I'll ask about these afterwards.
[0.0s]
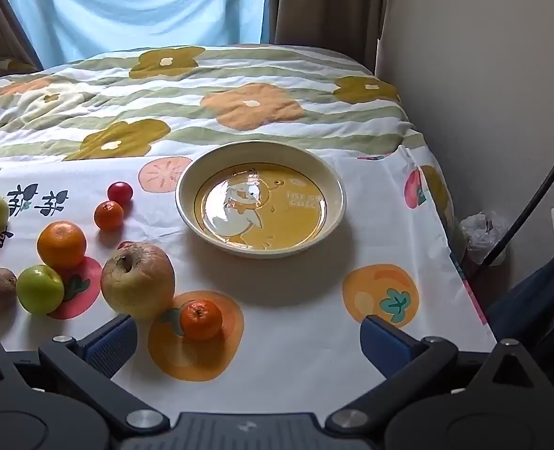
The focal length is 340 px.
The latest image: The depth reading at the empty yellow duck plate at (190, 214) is 38.5 cm.
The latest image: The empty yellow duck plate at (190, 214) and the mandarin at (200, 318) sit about 13.5 cm from each other.
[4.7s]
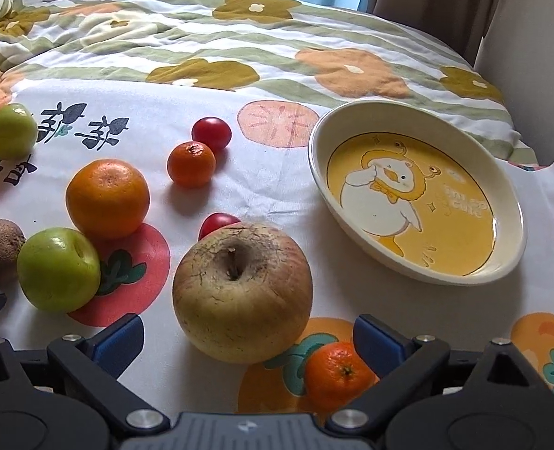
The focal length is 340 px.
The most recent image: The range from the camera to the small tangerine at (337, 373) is 16.3 cm.
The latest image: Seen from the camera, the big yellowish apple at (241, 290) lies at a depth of 15.1 cm.
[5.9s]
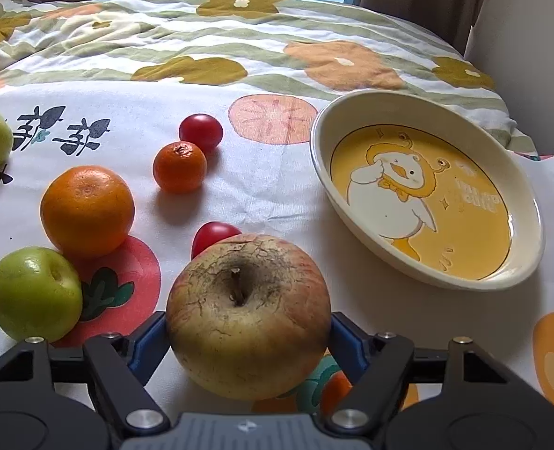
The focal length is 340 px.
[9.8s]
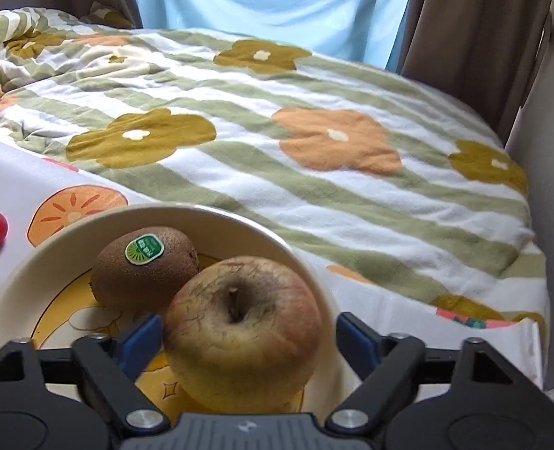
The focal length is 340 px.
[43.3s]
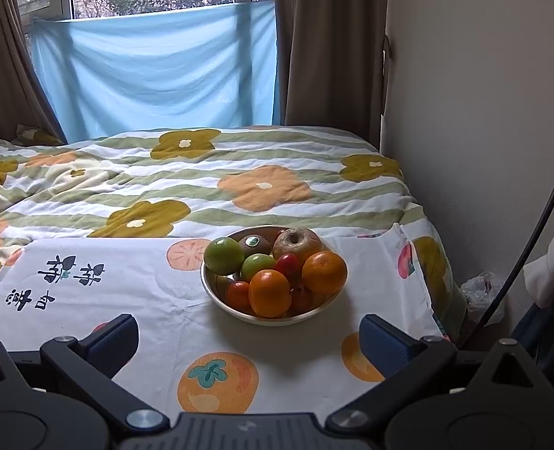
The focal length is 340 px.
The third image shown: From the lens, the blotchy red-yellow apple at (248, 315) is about 11.1 cm away.
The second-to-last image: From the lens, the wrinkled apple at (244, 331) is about 11.7 cm away.
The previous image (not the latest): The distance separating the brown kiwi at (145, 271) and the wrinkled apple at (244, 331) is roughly 8.2 cm.
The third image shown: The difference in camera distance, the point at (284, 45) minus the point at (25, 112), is 50.7 cm.
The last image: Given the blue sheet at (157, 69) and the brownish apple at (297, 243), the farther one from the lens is the blue sheet.
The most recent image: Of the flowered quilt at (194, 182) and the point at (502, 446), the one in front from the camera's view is the point at (502, 446).
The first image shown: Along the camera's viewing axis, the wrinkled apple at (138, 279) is 27.9 cm out.
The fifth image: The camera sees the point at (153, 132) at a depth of 143.9 cm.
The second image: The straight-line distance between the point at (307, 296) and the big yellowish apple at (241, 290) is 3.3 cm.
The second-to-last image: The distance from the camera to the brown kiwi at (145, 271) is 17.4 cm.
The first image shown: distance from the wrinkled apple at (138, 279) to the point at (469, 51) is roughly 105.7 cm
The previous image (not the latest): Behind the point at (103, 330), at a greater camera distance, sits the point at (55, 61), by 70.3 cm.
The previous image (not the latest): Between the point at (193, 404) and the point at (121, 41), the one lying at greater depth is the point at (121, 41).
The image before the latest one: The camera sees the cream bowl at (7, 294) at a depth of 15.4 cm.
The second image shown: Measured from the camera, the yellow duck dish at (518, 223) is 24.6 cm away.
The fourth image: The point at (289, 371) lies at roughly 11.4 cm from the camera.
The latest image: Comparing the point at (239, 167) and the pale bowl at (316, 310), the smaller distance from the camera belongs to the pale bowl at (316, 310).
